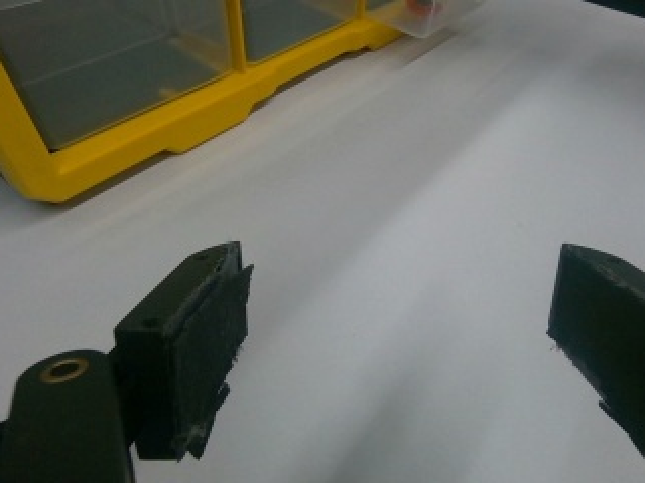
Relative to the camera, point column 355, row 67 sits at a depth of 34cm.
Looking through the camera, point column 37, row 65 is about 19cm away.
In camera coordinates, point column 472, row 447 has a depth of 16cm.
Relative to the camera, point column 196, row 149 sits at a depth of 26cm.
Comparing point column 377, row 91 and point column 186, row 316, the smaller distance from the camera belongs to point column 186, row 316.
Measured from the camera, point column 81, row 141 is 22cm away.
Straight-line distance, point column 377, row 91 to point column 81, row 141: 19cm.
